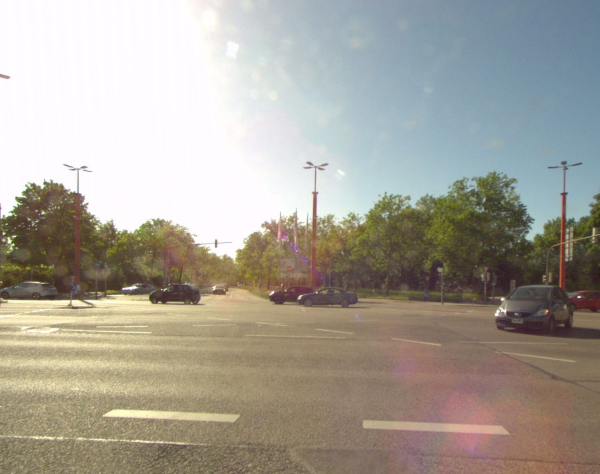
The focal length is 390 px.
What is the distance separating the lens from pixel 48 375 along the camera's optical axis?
7170mm

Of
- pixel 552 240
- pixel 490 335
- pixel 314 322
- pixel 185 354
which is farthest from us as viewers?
pixel 552 240

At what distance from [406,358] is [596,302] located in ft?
79.6

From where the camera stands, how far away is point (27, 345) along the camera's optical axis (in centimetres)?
1037

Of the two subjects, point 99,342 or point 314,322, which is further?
point 314,322

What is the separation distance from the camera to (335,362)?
7.98 m

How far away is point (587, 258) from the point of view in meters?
40.9

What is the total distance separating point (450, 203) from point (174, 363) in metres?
54.3

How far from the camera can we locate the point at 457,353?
9417mm

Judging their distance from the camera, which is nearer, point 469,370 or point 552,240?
point 469,370

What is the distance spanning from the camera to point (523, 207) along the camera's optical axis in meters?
51.4

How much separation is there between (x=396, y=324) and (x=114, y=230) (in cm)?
6352

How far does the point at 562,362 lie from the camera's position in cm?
828

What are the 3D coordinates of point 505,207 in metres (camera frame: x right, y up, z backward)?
(28.15, 3.97, -52.09)

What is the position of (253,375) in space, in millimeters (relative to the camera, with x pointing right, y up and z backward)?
(-824, -2546, -6994)

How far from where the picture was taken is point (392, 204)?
2013 inches

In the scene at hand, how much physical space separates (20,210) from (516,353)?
59.5 m

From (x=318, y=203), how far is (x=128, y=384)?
31153mm

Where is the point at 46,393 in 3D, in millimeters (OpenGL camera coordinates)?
(-3769, -2373, -5994)

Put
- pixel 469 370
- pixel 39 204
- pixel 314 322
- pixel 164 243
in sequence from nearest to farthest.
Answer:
pixel 469 370
pixel 314 322
pixel 39 204
pixel 164 243

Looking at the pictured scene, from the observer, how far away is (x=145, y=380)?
6676 millimetres

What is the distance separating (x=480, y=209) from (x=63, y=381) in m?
53.7

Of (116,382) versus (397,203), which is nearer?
(116,382)
